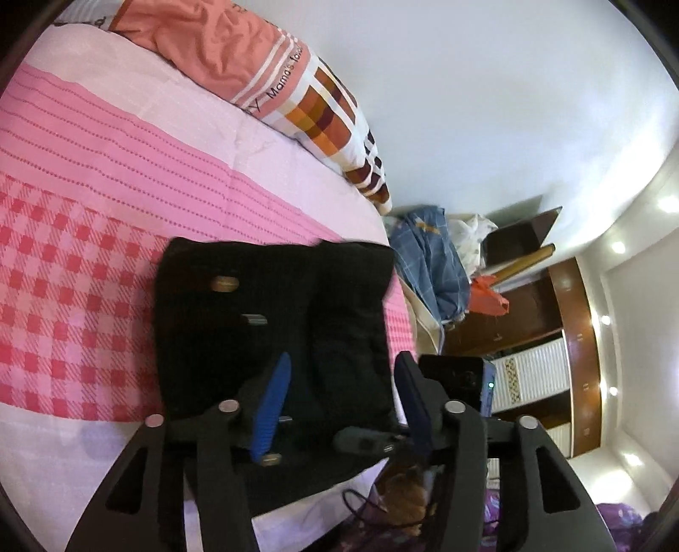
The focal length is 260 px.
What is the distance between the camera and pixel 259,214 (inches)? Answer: 13.1 inches or so.
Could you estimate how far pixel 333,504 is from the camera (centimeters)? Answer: 26.8 centimeters.
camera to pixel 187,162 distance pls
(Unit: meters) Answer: About 0.242 meters from the camera.
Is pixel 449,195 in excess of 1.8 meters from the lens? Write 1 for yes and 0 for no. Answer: 0
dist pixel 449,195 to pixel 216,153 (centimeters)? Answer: The distance is about 102.7 centimeters.
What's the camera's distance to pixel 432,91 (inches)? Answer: Maybe 20.3 inches.
